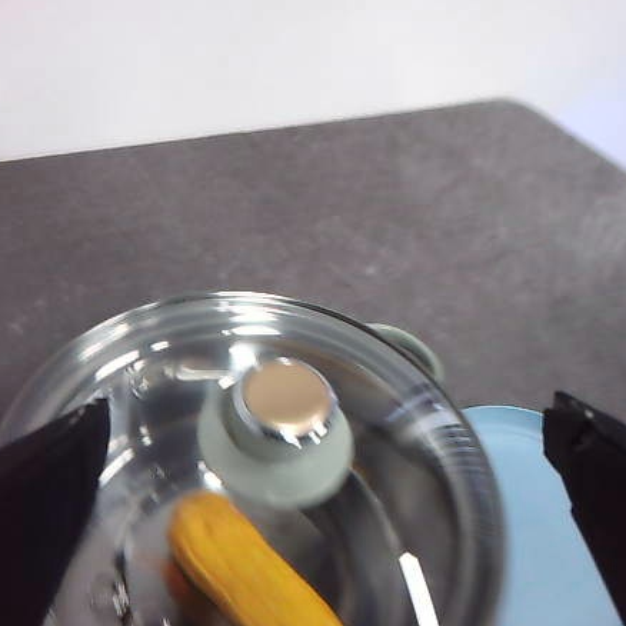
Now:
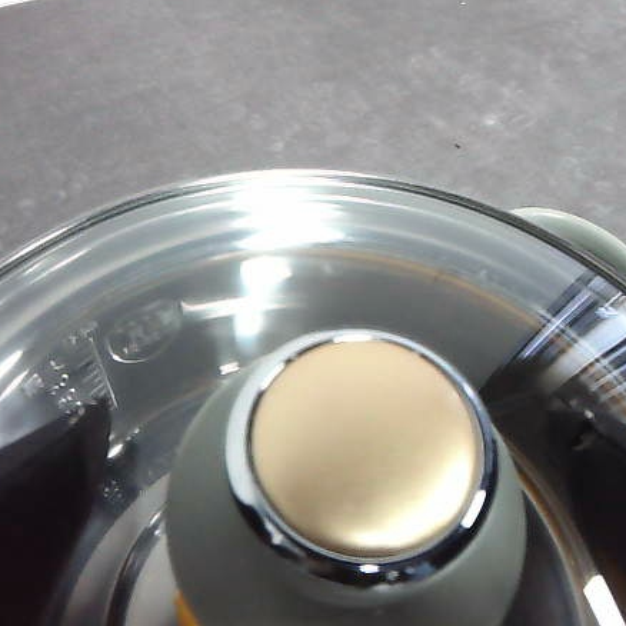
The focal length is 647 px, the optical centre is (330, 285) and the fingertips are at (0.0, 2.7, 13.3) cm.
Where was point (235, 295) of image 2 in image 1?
[213, 363]
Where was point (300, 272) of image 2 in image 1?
[250, 352]
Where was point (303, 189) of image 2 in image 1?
[255, 303]
